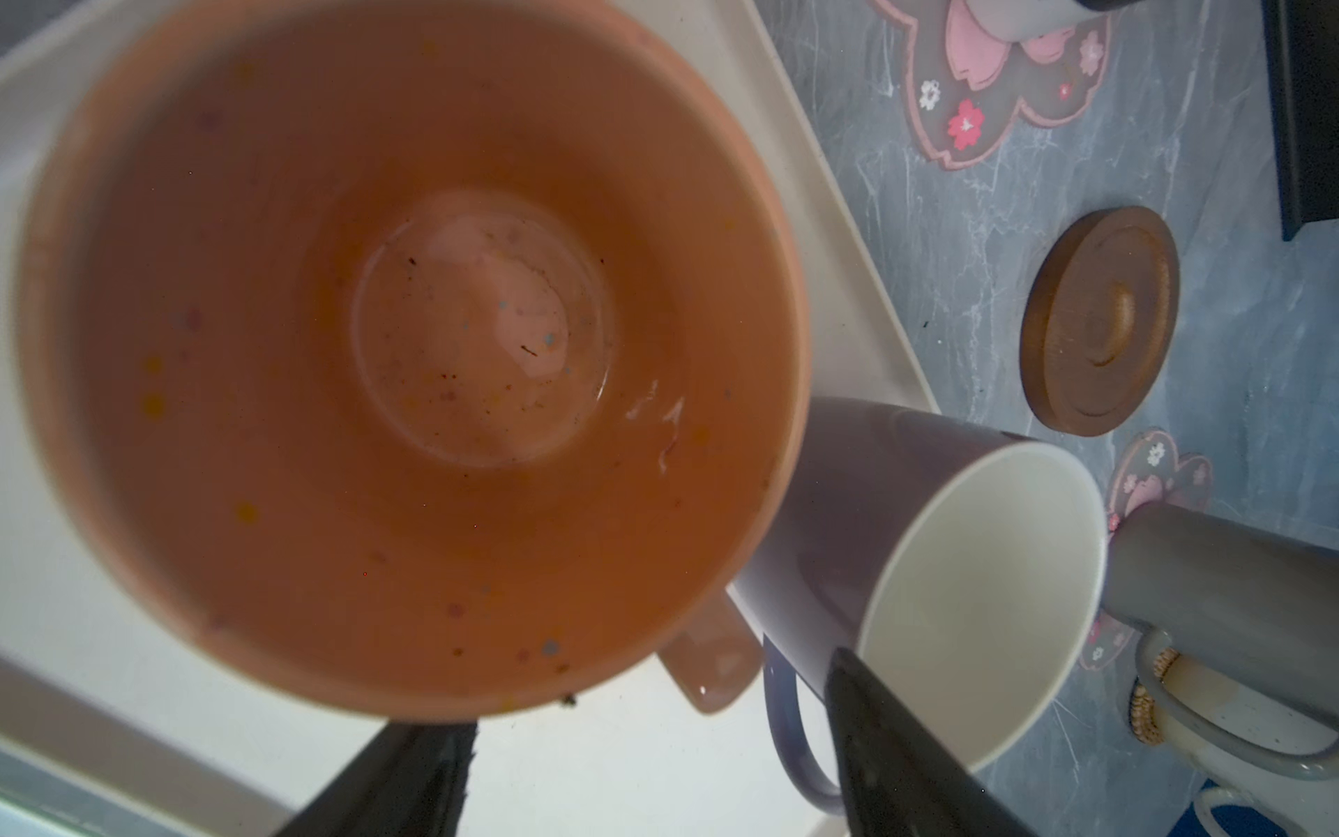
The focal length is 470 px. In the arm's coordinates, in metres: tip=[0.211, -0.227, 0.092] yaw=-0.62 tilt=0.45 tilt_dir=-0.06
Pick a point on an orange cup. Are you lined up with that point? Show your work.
Orange cup: pixel (415, 318)
Spot straight below the gripper: (563, 514)
Offset right in the image ~ -0.040 m
Offset up in the image ~ 0.064 m
Image right, in the arm's axes = (cos(yaw), sin(yaw)) = (cos(-0.62), sin(-0.62)) = (0.814, -0.581)
Image up, in the arm's axes = (-sin(yaw), cos(yaw)) = (0.581, 0.814)
Move = offset right * image right + offset up * image up = -0.040 * (0.814, -0.581) + 0.064 * (0.581, 0.814) = (0.005, 0.075) m
New position = tip + move = (0.211, -0.227) + (0.005, 0.075) = (0.216, -0.152) m
Length of the move = sqrt(0.005**2 + 0.075**2) = 0.075 m
Lined up (within 0.02 m)? 0.075 >= 0.02, so no
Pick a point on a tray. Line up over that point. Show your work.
Tray: pixel (206, 751)
Spot straight below the gripper: (563, 514)
Offset right in the image ~ -0.108 m
Offset up in the image ~ -0.053 m
Image right, in the arm's axes = (cos(yaw), sin(yaw)) = (cos(-0.62), sin(-0.62)) = (0.814, -0.581)
Image up, in the arm's axes = (-sin(yaw), cos(yaw)) = (0.581, 0.814)
Move = offset right * image right + offset up * image up = -0.108 * (0.814, -0.581) + (-0.053) * (0.581, 0.814) = (-0.119, 0.020) m
New position = tip + move = (0.211, -0.227) + (-0.119, 0.020) = (0.092, -0.207) m
Length of the move = sqrt((-0.119)**2 + 0.020**2) = 0.121 m
Already lined up (within 0.02 m)? 0.121 >= 0.02, so no
